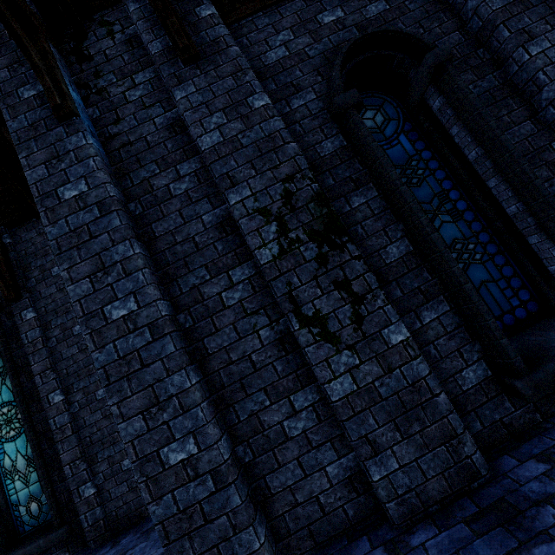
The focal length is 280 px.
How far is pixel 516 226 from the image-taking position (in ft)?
10.9

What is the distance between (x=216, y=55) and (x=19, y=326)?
6.82m

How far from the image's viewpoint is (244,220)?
2.96 m

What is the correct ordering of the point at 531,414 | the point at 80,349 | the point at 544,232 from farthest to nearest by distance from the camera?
the point at 80,349 → the point at 544,232 → the point at 531,414

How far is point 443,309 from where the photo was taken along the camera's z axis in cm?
299

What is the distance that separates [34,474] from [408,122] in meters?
9.88

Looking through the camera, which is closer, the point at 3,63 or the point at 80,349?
the point at 3,63

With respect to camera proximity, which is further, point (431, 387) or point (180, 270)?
point (180, 270)

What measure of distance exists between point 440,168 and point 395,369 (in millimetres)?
2826

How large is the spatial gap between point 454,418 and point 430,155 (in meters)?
3.25

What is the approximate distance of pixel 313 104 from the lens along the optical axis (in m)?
3.50

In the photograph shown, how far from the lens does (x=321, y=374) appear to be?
2646 mm

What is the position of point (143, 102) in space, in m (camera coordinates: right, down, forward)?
(-1.74, -2.27, 3.61)

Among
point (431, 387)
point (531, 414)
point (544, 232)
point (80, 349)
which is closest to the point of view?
point (431, 387)

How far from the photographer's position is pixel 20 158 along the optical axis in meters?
3.20

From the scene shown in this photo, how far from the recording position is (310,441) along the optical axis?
2809 mm

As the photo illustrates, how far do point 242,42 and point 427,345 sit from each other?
444 centimetres

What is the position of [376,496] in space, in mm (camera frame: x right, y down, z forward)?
(966, 2130, 2699)

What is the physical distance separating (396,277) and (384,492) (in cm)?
202

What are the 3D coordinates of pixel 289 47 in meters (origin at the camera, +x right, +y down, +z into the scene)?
(0.15, -3.05, 3.67)

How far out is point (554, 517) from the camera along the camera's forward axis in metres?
1.90

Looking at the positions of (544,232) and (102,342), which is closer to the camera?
(102,342)

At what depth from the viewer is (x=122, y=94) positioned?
3646mm
